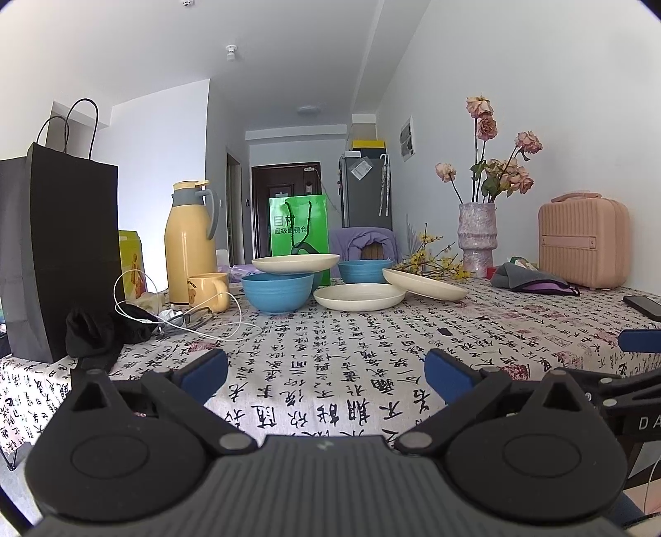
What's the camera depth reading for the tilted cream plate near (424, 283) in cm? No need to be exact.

58 cm

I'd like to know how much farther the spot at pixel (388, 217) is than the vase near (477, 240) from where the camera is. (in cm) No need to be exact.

263 cm

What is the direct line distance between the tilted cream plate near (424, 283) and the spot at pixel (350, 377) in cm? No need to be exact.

32 cm

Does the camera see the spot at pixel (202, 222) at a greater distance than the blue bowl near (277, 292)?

yes

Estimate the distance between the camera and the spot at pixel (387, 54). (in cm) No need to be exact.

238 cm

